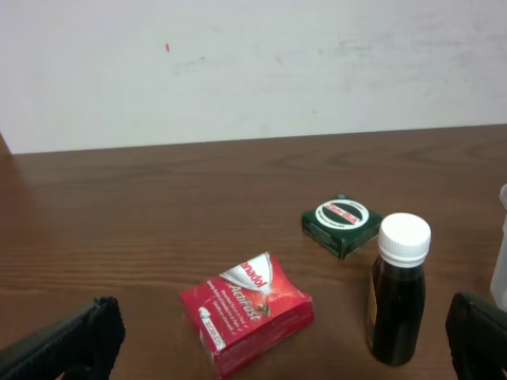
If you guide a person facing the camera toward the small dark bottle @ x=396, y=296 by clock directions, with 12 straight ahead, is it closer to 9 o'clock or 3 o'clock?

9 o'clock

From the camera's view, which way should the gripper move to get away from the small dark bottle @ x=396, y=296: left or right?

left

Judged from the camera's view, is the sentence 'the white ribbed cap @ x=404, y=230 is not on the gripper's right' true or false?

false

